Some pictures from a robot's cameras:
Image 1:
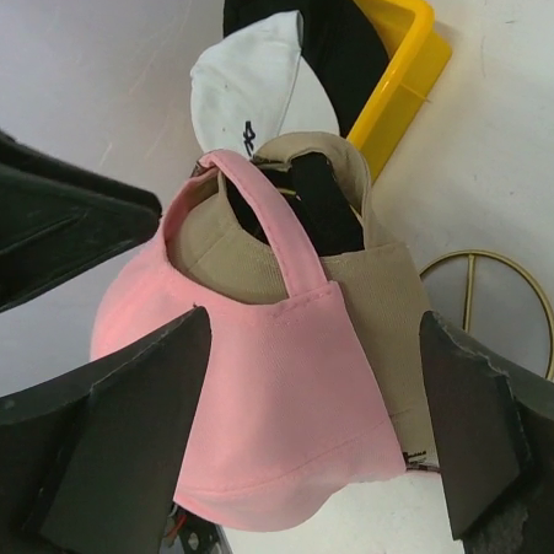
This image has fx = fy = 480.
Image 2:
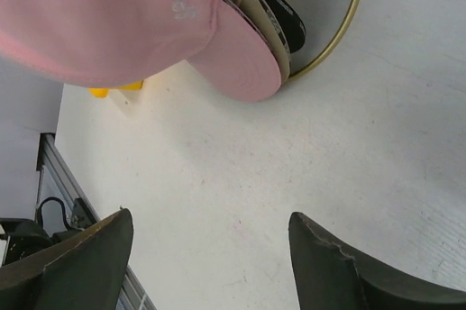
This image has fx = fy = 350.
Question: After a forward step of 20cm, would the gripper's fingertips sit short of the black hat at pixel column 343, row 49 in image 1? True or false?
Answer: True

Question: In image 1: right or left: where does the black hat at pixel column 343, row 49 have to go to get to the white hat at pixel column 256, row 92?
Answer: Left

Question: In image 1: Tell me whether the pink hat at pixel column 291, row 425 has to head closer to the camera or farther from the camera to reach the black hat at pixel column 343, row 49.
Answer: Farther

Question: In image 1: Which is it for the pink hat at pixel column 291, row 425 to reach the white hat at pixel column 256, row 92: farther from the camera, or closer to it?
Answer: Farther

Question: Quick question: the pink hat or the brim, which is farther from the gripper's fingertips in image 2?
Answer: The brim

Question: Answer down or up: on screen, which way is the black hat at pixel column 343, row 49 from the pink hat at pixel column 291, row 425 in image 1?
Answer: Up

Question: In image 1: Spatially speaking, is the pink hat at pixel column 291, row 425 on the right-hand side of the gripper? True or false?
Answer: False

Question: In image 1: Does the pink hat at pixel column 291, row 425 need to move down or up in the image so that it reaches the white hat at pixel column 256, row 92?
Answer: Up

